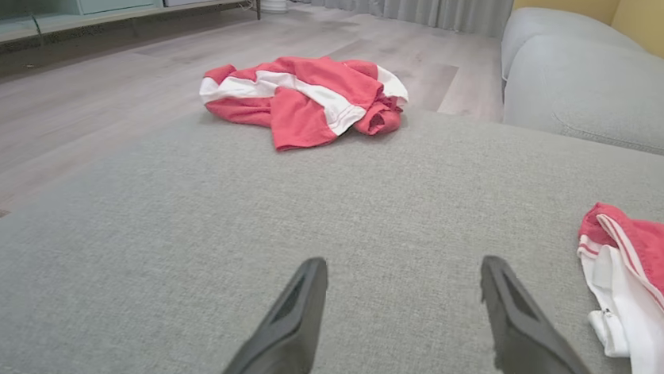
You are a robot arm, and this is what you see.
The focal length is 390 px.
The real-world distance between the spot at (466, 345) and the spot at (189, 17) is approximately 303.0 centimeters.
The image puts the spot at (189, 17) at a depth of 282.1 centimeters.
Of the two, the spot at (417, 148) and the spot at (466, 345), the one nearest the camera is the spot at (466, 345).
The spot at (630, 9) and the spot at (417, 148) are 240.9 centimeters apart.
Between the spot at (5, 86) and the spot at (630, 9), the one more in the foreground is the spot at (5, 86).
The distance between the lens and the spot at (312, 170) is 34.7 centimeters.
